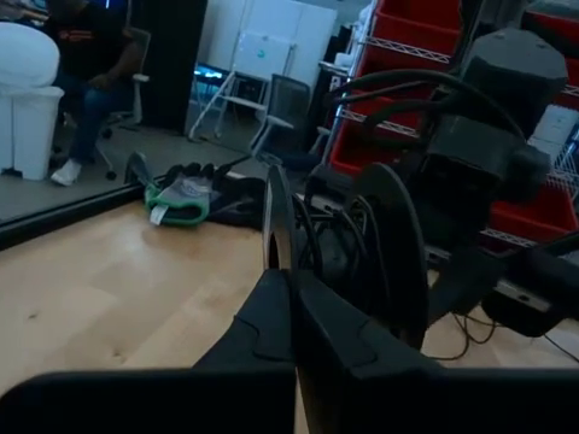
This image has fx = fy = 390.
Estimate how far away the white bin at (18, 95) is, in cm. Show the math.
Actual size ~ 93.2 cm
Edges: (12, 23), (27, 179)
Size in the image = sqrt((27 - 12)**2 + (179 - 23)**2) = 157 px
Depth = focal length * actual size / size in the image = 390 * 93.2 / 157 = 231.5 cm
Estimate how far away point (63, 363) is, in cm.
25.0
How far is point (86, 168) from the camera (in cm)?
296.9
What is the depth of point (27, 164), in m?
2.526
